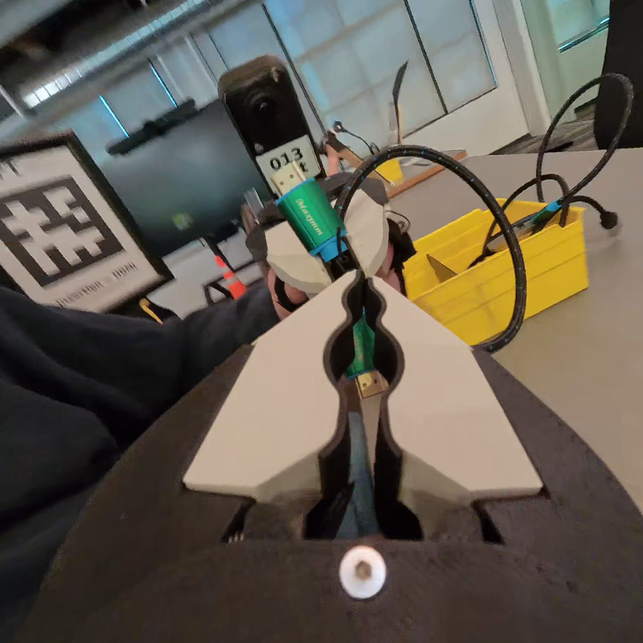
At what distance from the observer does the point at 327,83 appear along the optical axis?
459.6cm

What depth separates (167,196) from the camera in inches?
145.62

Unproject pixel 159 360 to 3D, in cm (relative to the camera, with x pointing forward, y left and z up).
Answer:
(44.8, 17.7, -4.3)

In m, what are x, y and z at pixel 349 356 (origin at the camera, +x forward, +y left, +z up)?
(0.109, -0.009, -0.010)

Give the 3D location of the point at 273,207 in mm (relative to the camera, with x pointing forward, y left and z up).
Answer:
(264, 31, 79)

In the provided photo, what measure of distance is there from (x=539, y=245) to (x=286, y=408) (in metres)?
0.42

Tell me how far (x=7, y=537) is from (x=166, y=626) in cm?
28.4

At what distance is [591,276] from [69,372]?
1.948 ft

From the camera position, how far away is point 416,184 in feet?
5.82

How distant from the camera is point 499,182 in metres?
1.07

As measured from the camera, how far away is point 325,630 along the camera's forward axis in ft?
0.15

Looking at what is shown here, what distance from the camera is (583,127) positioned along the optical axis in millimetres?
3744

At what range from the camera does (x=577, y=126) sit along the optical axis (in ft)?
12.93

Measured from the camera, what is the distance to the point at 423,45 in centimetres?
440.4

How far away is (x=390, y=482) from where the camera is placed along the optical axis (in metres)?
0.07

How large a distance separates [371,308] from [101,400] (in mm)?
360
